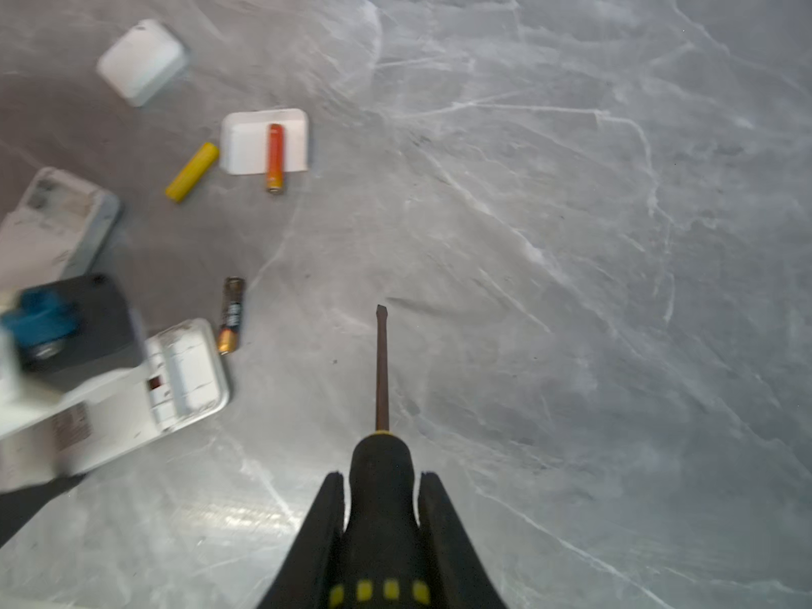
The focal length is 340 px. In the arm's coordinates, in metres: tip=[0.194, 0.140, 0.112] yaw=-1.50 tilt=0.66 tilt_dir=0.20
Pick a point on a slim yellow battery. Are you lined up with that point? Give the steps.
Slim yellow battery: pixel (193, 171)
Spot straight below the gripper: (377, 490)
Offset right in the image ≈ -0.130 m
Offset up in the image ≈ 0.149 m
Image right, in the arm's axes = (cos(yaw), sin(yaw)) = (cos(-1.50), sin(-1.50)) = (0.071, -0.997)
Image up, in the arm's axes = (-sin(yaw), cos(yaw)) = (0.997, 0.071)
Move = offset right · image right + offset up · image up = -0.130 · (0.071, -0.997) + 0.149 · (0.997, 0.071) = (0.139, 0.140) m
New position = tip + move = (0.194, 0.140) + (0.139, 0.140) = (0.333, 0.280) m
Distance to move = √(0.139² + 0.140²) = 0.197 m
Lined up (within 0.02 m)? 0.197 ≥ 0.02, so no
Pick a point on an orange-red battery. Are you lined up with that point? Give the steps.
Orange-red battery: pixel (275, 158)
Spot straight below the gripper: (377, 490)
Offset right in the image ≈ -0.074 m
Offset up in the image ≈ 0.155 m
Image right, in the arm's axes = (cos(yaw), sin(yaw)) = (cos(-1.50), sin(-1.50)) = (0.071, -0.997)
Image up, in the arm's axes = (-sin(yaw), cos(yaw)) = (0.997, 0.071)
Move = offset right · image right + offset up · image up = -0.074 · (0.071, -0.997) + 0.155 · (0.997, 0.071) = (0.149, 0.085) m
New position = tip + move = (0.194, 0.140) + (0.149, 0.085) = (0.343, 0.225) m
Distance to move = √(0.149² + 0.085²) = 0.172 m
Lined up (within 0.02 m)? 0.172 ≥ 0.02, so no
